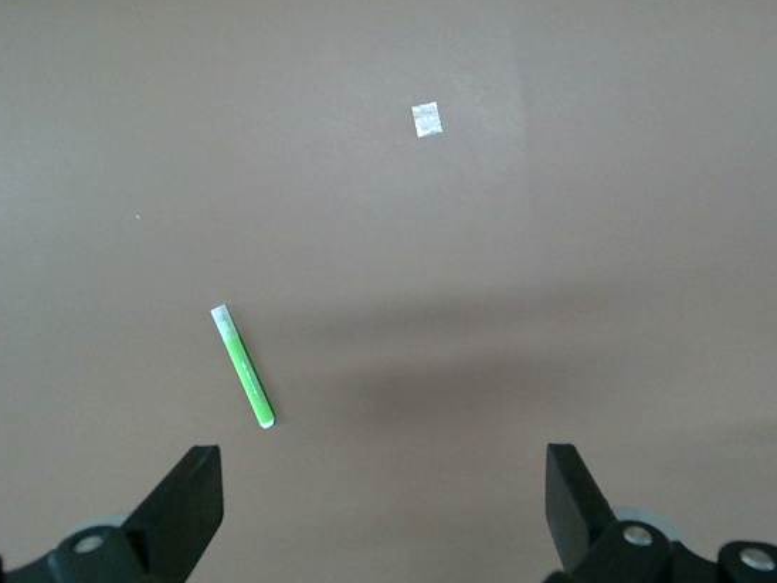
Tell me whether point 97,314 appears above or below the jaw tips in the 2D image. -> Above.
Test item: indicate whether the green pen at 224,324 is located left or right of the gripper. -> Left.
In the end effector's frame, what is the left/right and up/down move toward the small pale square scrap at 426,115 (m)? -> Right 0.016 m and up 0.157 m.
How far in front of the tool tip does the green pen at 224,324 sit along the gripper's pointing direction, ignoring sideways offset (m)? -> 0.381 m.
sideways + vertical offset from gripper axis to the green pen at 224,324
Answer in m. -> Left 0.185 m and down 0.047 m.
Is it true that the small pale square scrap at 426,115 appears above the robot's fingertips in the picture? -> Yes.
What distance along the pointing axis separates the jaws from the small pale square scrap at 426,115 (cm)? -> 37.4 cm.
